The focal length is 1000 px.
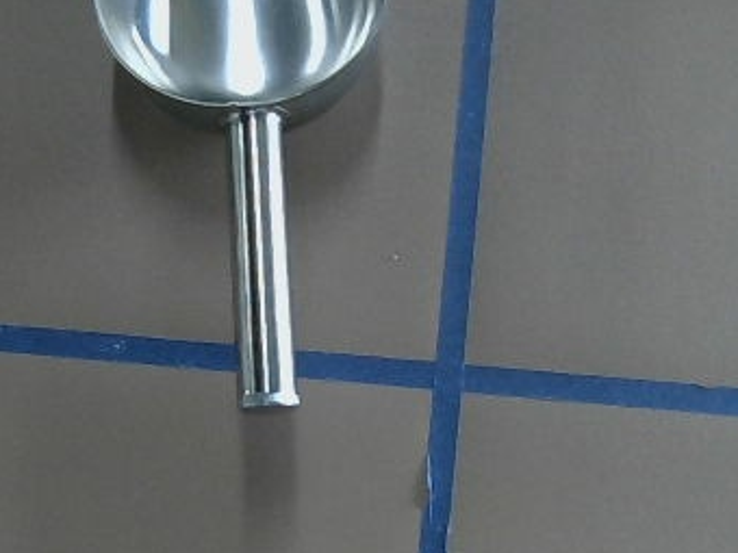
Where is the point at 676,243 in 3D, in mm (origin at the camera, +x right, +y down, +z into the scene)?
(109, -11, 367)

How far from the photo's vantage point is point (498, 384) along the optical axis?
35.7 cm

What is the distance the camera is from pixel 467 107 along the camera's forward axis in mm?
373

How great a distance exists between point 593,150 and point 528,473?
0.118 metres

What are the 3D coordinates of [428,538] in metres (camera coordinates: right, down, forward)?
(0.021, 0.092, 0.348)

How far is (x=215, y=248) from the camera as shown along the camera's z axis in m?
0.363

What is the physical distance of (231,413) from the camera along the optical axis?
35.3 centimetres

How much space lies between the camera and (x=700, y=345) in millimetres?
361

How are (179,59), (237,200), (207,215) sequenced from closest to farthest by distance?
(237,200) → (179,59) → (207,215)

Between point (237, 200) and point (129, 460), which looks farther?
point (129, 460)

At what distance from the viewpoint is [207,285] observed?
1.182 feet

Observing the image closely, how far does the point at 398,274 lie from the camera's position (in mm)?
362

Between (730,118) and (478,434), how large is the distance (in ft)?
0.477

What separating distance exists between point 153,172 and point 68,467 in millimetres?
111

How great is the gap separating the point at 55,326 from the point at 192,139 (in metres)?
0.084

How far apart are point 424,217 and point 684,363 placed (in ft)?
0.345

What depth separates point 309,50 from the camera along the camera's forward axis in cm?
34.4

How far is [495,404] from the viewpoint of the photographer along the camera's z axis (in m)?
0.356

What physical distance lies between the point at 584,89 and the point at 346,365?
5.18 inches

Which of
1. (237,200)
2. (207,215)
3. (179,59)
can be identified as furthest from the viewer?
(207,215)

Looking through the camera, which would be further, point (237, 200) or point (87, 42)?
point (87, 42)

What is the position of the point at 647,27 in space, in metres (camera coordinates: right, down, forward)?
(0.100, -0.089, 0.379)

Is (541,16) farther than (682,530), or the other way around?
(541,16)
